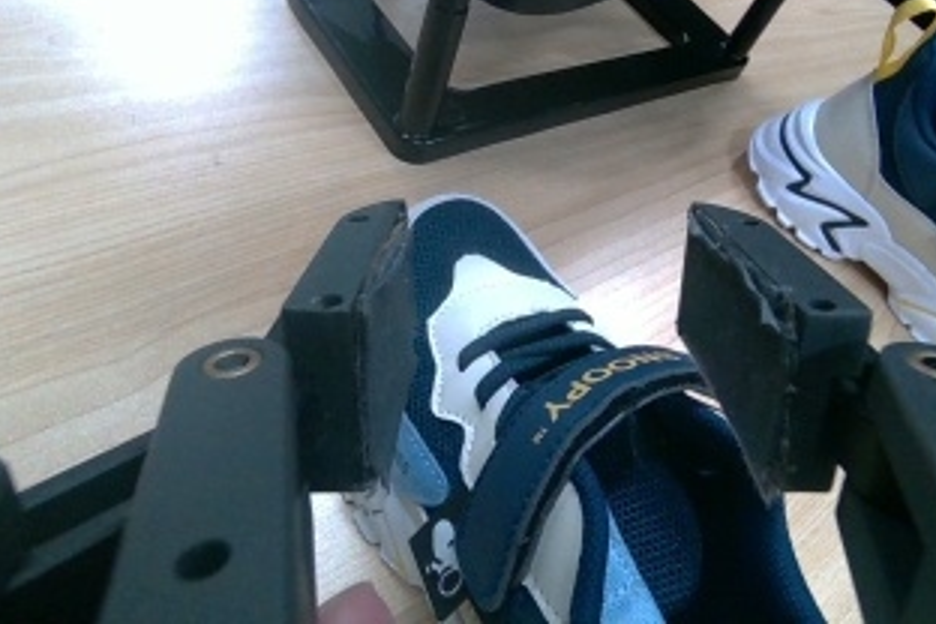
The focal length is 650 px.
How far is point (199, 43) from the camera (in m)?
0.301
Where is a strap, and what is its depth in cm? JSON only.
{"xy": [616, 379], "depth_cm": 14.8}
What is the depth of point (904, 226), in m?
0.317
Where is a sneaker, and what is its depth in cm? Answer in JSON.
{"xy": [925, 181], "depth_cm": 30.3}
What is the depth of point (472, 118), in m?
0.308
